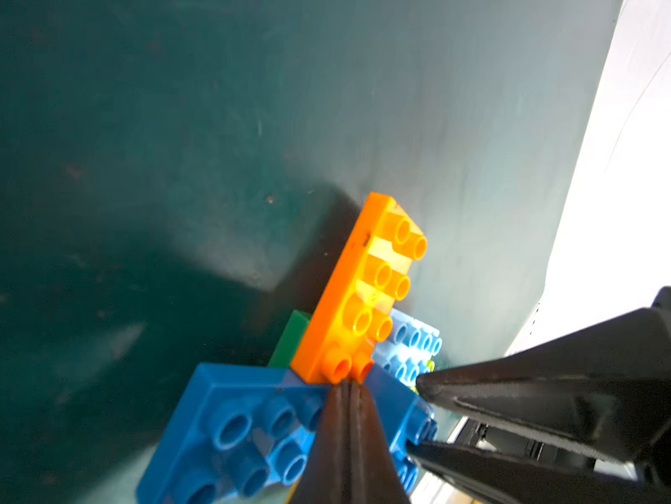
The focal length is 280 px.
- lateral correction for the small square blue brick @ x=236, y=442 (inches): left: 1
